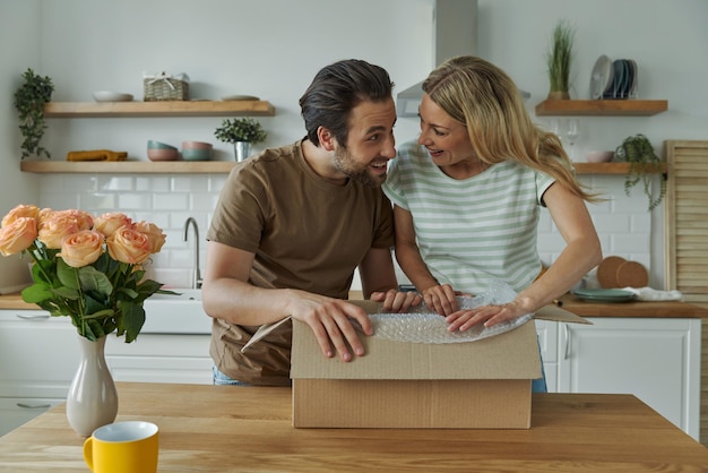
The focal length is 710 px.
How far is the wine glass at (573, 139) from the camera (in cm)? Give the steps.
Edge pixels: (574, 118), (571, 157)
Physical span ≈ 20.1 cm
Span in the image = √((574 - 571)² + (157 - 118)²) = 39 px
Depth = focal length × physical span / span in the image = 710 × 20.1 / 39 = 365.9 cm
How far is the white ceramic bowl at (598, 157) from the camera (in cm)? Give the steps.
Edge pixels: (586, 157), (613, 155)
Physical span ≈ 13.8 cm
Span in the image = √((613 - 586)² + (157 - 155)²) = 27 px
Depth = focal length × physical span / span in the image = 710 × 13.8 / 27 = 362.9 cm
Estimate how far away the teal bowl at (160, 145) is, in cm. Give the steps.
Edge pixels: (147, 146), (177, 147)
Physical span ≈ 15.6 cm
Span in the image = √((177 - 147)² + (147 - 146)²) = 30 px
Depth = focal length × physical span / span in the image = 710 × 15.6 / 30 = 369.2 cm
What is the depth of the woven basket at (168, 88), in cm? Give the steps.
Edge pixels: (143, 88), (189, 88)
Physical span ≈ 23.5 cm
Span in the image = 189 - 143 = 46 px
Depth = focal length × physical span / span in the image = 710 × 23.5 / 46 = 362.7 cm
